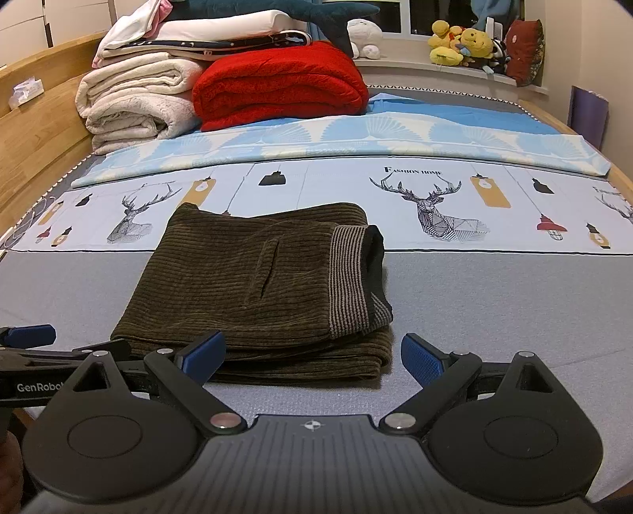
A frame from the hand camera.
Query: Could you tell me how far apart point (x=504, y=230) and point (x=485, y=240) really are?
Result: Roughly 5.7 centimetres
Query: How do point (x=270, y=322) and point (x=504, y=230) compare, which is closer to the camera?
Result: Point (x=270, y=322)
Query: 50 centimetres: is point (x=291, y=114) farther than that from the camera? Answer yes or no.
Result: Yes
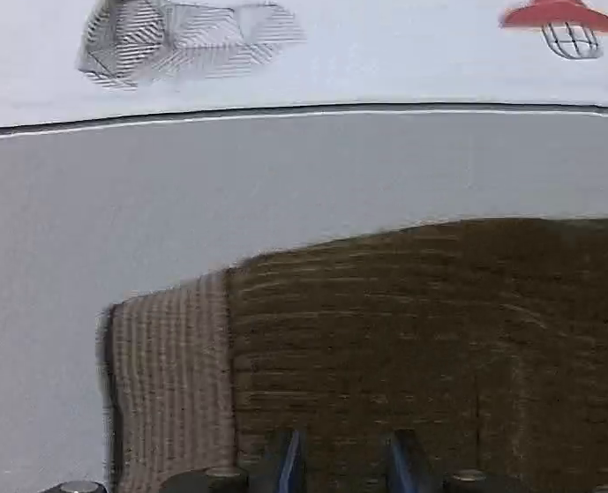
Query: Could you tell me how far apart point (x=438, y=296) and point (x=179, y=35) really are?
Result: Roughly 25.5 centimetres
Query: How do point (x=179, y=35) and point (x=86, y=367) compare, which is closer to the camera?
Result: Point (x=86, y=367)
Query: 50 centimetres: is point (x=566, y=31) farther than that from the camera? Answer yes or no.
Result: No
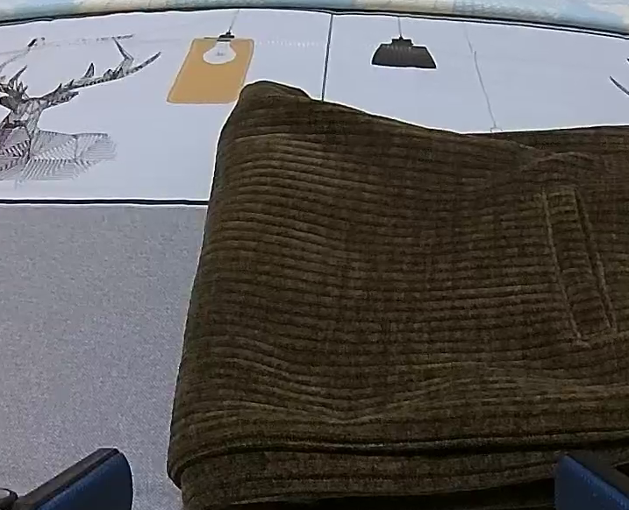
Query: Could you tell me how far apart point (x=492, y=205) and point (x=362, y=473) really are?
Result: Roughly 17.7 centimetres
Query: How do point (x=31, y=96) and point (x=492, y=205) compare, which is closer to the camera?
Result: Point (x=492, y=205)
Query: 160 centimetres: is point (x=505, y=18) farther than that from the camera? Answer yes or no.
Result: No
